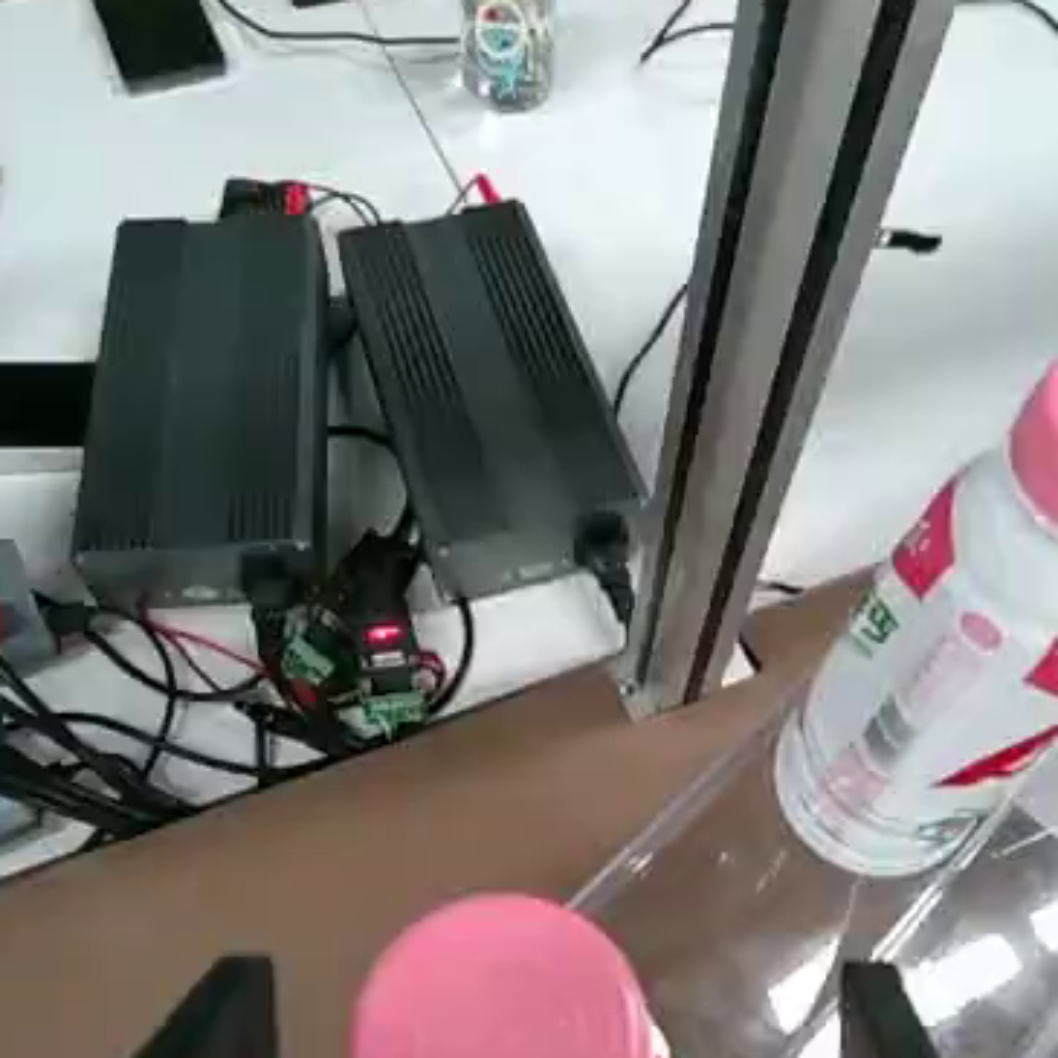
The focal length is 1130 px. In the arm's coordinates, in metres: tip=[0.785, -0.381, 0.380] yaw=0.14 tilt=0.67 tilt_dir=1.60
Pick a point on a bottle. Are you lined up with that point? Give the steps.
Bottle: at (1001, 610)
Spot straight below the gripper: (562, 989)
Offset right in the image ≈ 0.086 m
Offset up in the image ≈ 0.083 m
Image right, in the arm's axes = (cos(yaw), sin(yaw)) = (cos(0.14), sin(0.14)) = (0.990, 0.140)
Image up, in the arm's axes = (-sin(yaw), cos(yaw)) = (-0.140, 0.990)
Move = offset right × image right + offset up × image up = 0.086 × (0.990, 0.140) + 0.083 × (-0.140, 0.990) = (0.074, 0.094) m
New position = tip + move = (0.785, -0.381) + (0.074, 0.094) = (0.859, -0.287) m
Distance to move = √(0.074² + 0.094²) = 0.120 m
Lined up (within 0.02 m)? 0.120 ≥ 0.02, so no
